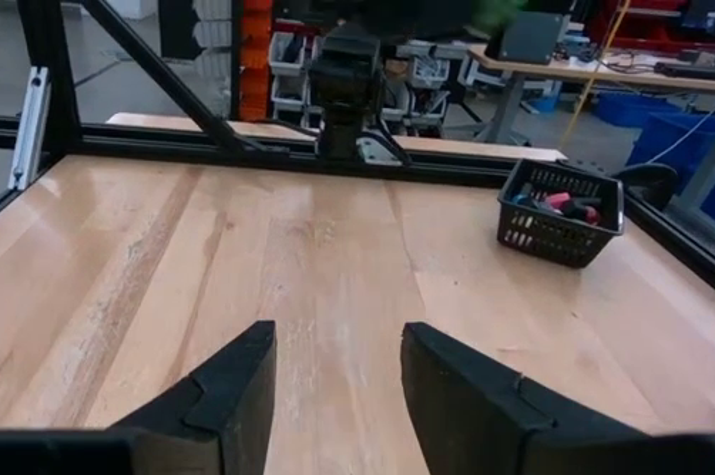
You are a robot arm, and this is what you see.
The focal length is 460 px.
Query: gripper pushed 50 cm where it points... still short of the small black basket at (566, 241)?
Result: No
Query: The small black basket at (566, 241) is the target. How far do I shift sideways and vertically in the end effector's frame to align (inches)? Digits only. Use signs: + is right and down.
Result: [9.9, 3.3]
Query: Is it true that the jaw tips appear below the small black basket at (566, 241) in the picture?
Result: Yes
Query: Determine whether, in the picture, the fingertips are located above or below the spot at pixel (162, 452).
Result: Above
